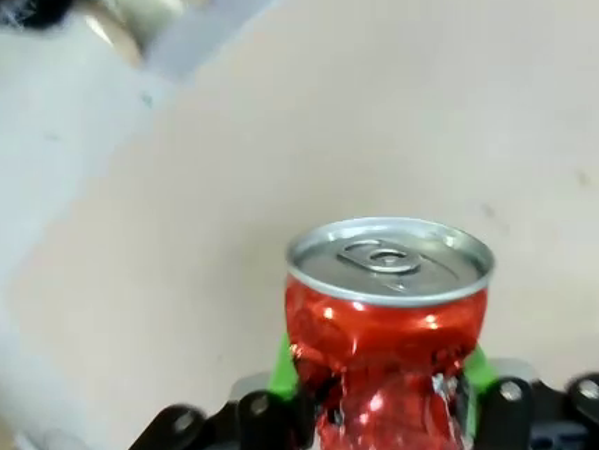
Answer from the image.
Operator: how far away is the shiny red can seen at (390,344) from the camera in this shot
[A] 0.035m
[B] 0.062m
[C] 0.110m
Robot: [C]
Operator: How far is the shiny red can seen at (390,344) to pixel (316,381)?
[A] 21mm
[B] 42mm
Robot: [A]
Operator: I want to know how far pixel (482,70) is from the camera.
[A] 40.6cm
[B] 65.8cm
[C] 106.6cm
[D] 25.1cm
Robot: [D]
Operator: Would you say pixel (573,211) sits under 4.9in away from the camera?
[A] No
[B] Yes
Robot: [A]
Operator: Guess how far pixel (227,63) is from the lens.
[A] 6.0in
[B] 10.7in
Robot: [B]
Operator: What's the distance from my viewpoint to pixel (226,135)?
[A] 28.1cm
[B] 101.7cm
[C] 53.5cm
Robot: [A]
